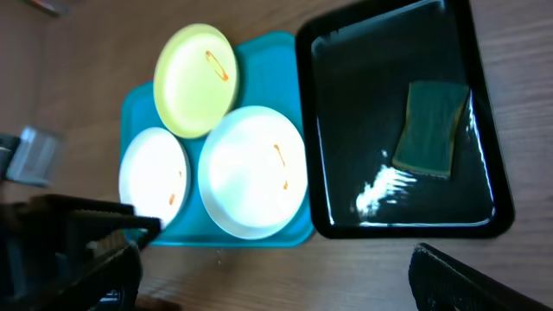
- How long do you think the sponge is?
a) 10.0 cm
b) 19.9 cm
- a)
